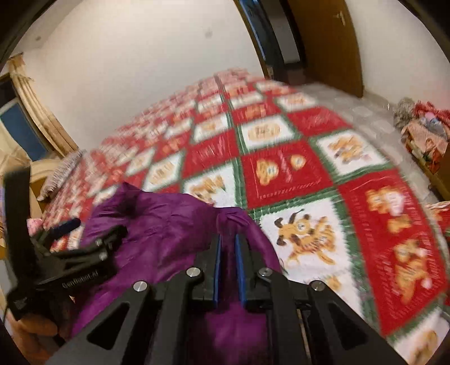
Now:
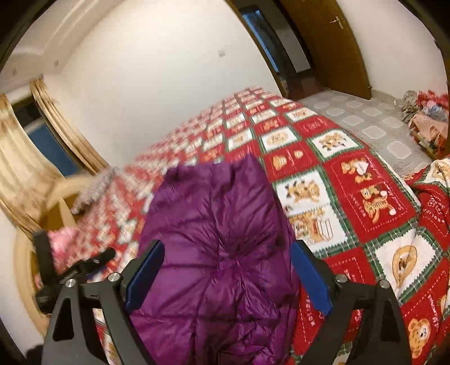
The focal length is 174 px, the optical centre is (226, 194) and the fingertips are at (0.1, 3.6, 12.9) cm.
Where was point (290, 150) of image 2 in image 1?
[285, 153]
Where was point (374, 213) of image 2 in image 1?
[408, 287]
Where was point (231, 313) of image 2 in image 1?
out of view
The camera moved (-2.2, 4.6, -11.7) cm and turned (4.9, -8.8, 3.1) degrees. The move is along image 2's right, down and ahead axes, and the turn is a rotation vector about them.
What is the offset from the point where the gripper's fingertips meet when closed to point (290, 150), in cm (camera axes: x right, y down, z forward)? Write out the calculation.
Same point in image 1: (285, 153)
Lens distortion: too large to triangulate
Depth by eye ≈ 31.5 cm
Right of the camera ≈ 12.5 cm
Down from the camera ≈ -8.5 cm
Offset = (right, down, depth) − fingertips = (12.5, -8.5, 31.5) − (0.1, 3.6, 12.9) = (12.4, -12.1, 18.6) cm
Would closing now pinch that exact spot? no
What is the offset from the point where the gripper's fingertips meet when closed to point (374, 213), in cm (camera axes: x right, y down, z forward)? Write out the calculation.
Same point in image 1: (408, 287)
Lens distortion: too large to triangulate
Depth by eye ≈ 14.8 cm
Right of the camera ≈ 17.2 cm
Down from the camera ≈ 2.2 cm
Offset = (right, down, depth) − fingertips = (17.2, 2.2, 14.8) − (0.1, 3.6, 12.9) = (17.1, -1.4, 1.9) cm
Would closing now pinch that exact spot? no
